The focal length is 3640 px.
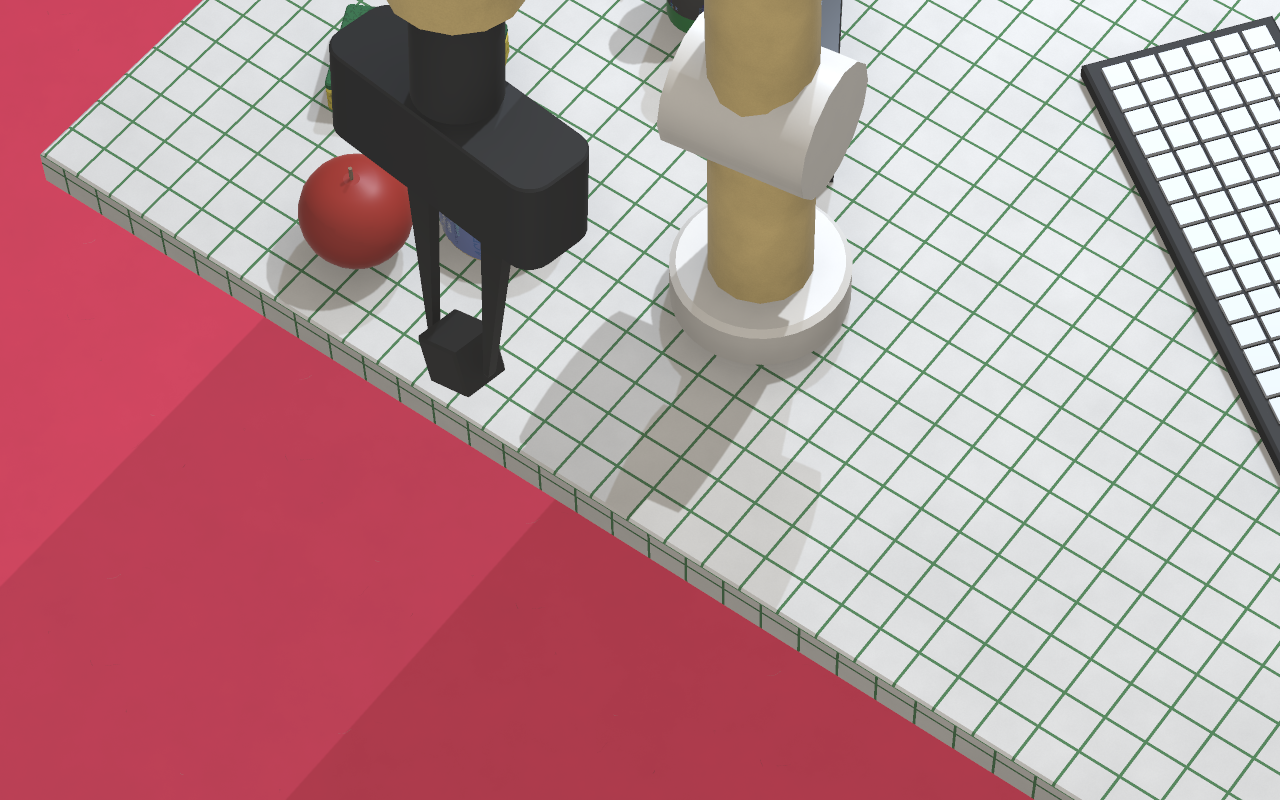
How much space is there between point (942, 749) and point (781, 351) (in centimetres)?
93.9

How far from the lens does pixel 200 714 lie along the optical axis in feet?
10.08

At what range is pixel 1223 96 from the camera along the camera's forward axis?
7.462 feet

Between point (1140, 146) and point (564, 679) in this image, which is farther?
point (564, 679)

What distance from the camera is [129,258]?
3.34m

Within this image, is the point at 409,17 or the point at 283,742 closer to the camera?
the point at 409,17

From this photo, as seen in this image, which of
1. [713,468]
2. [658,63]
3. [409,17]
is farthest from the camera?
[658,63]

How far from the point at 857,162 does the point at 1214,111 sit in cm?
22.5

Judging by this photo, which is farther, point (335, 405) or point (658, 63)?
point (335, 405)

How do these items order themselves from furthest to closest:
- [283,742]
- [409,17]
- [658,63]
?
[283,742] > [658,63] > [409,17]

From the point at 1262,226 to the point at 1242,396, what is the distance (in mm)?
120

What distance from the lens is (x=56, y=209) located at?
3.38 metres

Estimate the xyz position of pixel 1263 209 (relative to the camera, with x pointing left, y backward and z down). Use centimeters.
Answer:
(-38.1, -222.4, -11.7)

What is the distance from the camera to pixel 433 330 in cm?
176.8

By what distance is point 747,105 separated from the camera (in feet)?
6.61

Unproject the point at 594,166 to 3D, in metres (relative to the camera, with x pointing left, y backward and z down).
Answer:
(0.028, -2.275, -0.146)

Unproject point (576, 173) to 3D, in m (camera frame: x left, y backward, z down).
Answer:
(0.028, -1.613, -0.101)

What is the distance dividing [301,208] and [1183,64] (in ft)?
1.84

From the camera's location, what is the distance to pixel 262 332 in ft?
10.81

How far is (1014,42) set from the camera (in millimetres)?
2324

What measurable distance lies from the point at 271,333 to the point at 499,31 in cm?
172.6

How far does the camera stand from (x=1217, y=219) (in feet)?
7.29

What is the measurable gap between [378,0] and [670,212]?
25.7 cm
